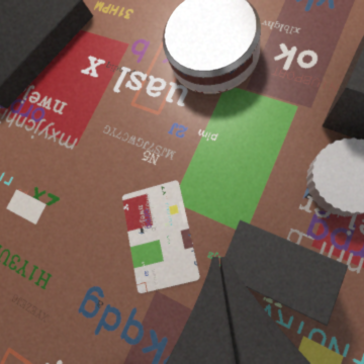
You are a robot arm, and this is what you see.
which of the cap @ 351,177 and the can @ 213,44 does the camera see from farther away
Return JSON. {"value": "can"}
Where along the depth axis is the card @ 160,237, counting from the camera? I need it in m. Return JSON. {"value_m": 0.236}
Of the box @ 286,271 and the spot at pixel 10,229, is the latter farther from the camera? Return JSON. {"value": true}
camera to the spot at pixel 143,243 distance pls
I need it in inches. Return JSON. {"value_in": 9.4}
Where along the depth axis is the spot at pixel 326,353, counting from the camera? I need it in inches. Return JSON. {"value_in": 7.5}
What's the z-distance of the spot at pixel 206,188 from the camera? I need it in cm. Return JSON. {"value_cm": 23.7}
